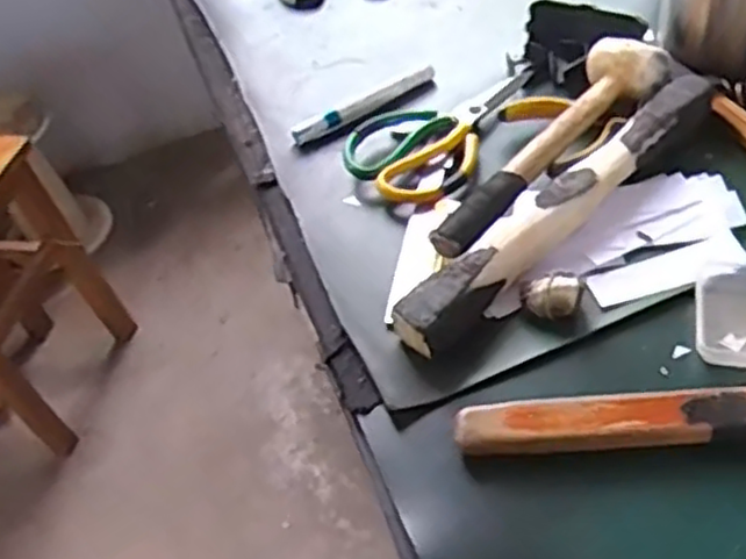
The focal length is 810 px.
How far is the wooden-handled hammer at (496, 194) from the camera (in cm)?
60.7
